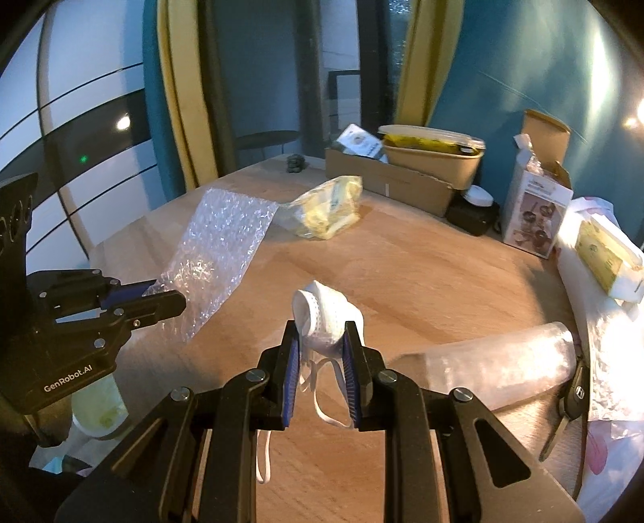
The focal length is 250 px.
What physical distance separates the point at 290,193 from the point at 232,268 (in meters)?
0.326

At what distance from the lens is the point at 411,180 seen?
36.2 centimetres

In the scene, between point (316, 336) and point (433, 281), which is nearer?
point (316, 336)

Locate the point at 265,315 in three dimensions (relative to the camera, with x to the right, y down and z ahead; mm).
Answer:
(-53, 46, 231)

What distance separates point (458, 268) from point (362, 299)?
0.135 metres

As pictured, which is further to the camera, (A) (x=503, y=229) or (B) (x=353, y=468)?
(A) (x=503, y=229)

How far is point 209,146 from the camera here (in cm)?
63.1

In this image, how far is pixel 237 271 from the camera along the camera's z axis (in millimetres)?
148

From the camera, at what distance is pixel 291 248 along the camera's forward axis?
31.1 centimetres

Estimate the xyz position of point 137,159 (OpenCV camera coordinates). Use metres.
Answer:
(-0.754, -0.449, 0.740)

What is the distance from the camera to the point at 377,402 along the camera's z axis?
0.070 m

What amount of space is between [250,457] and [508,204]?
1.462 feet

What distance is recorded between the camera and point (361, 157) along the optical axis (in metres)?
0.397

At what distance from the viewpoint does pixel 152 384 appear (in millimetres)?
168

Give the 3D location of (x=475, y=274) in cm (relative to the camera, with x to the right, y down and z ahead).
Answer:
(19.0, 0.8, 26.2)

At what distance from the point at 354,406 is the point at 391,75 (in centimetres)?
60.9

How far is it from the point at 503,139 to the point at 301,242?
1.244ft

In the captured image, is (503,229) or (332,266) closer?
(332,266)

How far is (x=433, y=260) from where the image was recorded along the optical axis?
28.4 centimetres

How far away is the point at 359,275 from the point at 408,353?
10.5 cm

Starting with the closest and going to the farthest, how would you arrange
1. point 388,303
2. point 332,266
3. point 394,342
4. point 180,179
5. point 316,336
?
point 316,336
point 394,342
point 388,303
point 332,266
point 180,179

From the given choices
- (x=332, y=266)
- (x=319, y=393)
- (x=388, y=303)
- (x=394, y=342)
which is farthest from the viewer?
(x=332, y=266)

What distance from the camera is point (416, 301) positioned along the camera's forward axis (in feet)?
0.772
